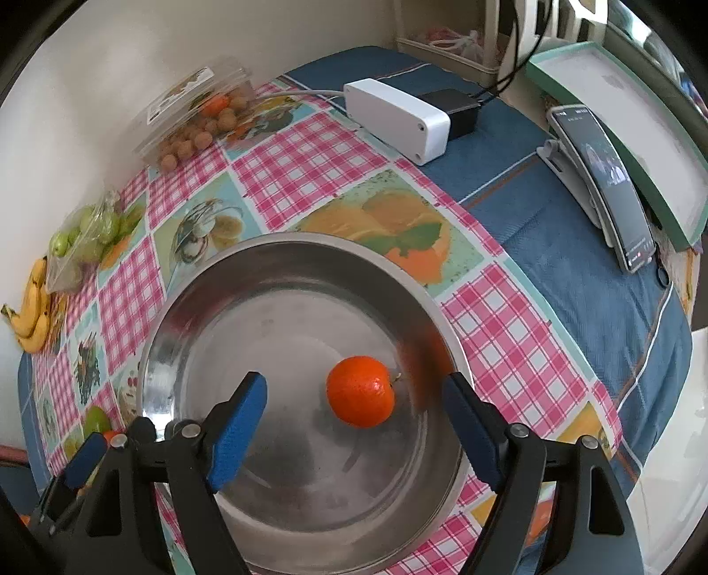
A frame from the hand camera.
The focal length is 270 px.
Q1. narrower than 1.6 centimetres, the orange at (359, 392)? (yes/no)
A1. No

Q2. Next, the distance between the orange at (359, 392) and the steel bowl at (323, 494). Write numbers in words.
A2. Nine centimetres

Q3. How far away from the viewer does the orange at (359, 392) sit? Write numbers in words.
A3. Thirteen centimetres

